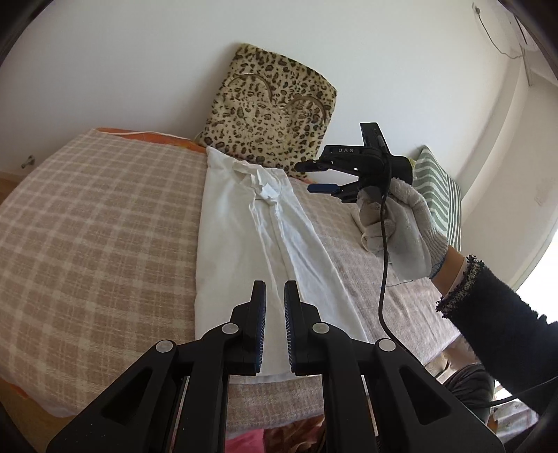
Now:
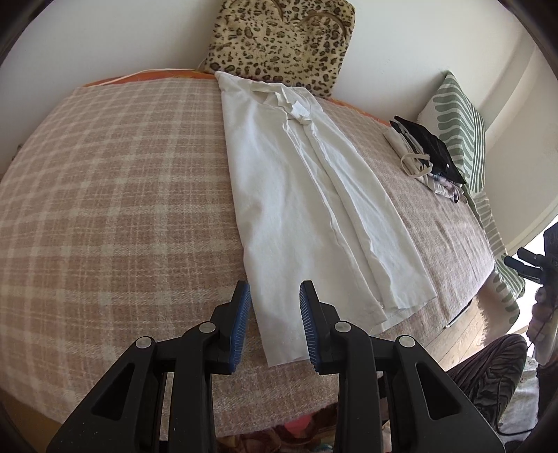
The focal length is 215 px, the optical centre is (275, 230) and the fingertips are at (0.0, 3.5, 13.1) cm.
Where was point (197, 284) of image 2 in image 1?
[158, 313]
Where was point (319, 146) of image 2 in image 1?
[278, 224]
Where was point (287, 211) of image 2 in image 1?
[236, 274]
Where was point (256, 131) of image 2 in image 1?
[227, 208]
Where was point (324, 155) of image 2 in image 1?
[280, 233]
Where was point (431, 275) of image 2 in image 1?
[374, 337]
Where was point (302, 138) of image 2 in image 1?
[265, 217]
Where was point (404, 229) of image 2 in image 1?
[346, 296]
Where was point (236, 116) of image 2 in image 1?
[214, 192]
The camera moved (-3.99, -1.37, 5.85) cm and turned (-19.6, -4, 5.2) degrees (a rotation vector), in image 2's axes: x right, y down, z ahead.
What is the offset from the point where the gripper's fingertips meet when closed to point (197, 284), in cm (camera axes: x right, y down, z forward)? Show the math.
In image 1: (158, 313)
Lens distortion: too large to triangulate
Depth by eye ≈ 14.6 cm
Right of the camera ≈ -5.7 cm
Down from the camera ≈ 4.0 cm
From the fingertips = (right, down, depth) - fingertips = (-5.7, 4.0, 14.6) - (0.0, 3.5, 13.1) = (-5.7, 0.5, 1.5) cm
Between the fingers? no
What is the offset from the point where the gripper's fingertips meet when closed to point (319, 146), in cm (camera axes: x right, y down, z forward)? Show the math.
In image 1: (278, 224)
Lens distortion: too large to triangulate
Depth by eye ≈ 29.4 cm
Right of the camera ≈ 6.6 cm
Down from the camera ≈ -12.4 cm
From the fingertips = (right, down, depth) - fingertips = (6.6, -12.4, 29.4) - (0.0, 3.5, 13.1) = (6.6, -15.9, 16.3) cm
Between the fingers? no
